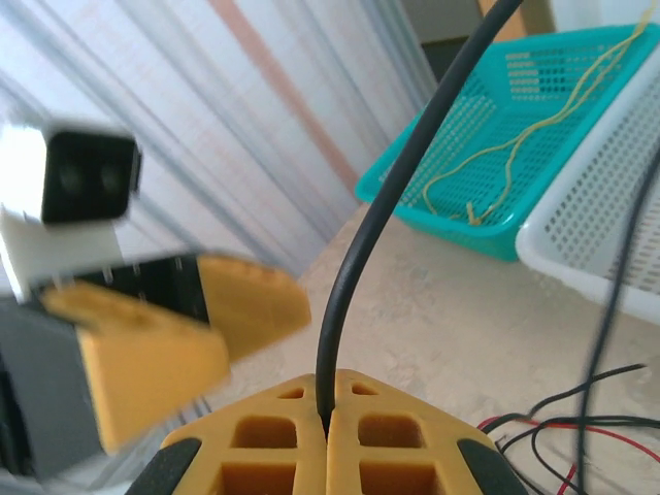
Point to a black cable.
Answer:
[365,238]

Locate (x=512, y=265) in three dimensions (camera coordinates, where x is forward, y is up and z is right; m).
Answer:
(0.500, -0.025, 0.228)

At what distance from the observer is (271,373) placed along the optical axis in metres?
0.615

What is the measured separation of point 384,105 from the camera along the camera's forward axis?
2.669 feet

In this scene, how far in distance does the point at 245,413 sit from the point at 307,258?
73.6 cm

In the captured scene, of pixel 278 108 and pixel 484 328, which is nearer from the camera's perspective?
pixel 484 328

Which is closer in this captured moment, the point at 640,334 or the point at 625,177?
the point at 640,334

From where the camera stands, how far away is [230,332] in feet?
0.652

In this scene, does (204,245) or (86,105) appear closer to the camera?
(86,105)

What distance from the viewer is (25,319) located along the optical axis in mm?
120

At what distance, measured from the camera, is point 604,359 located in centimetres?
38.1

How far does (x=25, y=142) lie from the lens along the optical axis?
0.154 meters

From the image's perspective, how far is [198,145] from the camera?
0.637 metres

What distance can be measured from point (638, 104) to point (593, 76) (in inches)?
5.16

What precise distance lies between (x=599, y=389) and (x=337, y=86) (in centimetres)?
61.1

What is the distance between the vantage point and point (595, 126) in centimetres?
42.5

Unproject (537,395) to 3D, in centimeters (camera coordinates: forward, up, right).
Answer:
(39.4, -14.7, 20.5)
